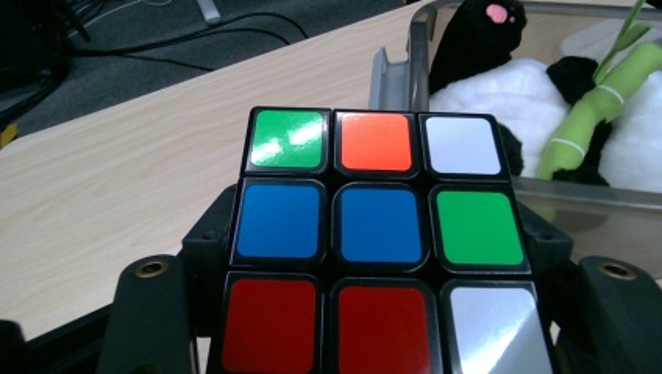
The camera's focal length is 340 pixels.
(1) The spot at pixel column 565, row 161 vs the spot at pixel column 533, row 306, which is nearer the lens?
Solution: spot at pixel column 533, row 306
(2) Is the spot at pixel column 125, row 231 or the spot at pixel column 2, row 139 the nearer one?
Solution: spot at pixel column 125, row 231
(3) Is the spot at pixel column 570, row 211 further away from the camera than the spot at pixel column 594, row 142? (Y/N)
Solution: N
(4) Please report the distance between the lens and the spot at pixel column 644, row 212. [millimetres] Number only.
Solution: 152
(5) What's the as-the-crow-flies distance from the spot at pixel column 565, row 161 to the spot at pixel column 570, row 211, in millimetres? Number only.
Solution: 41
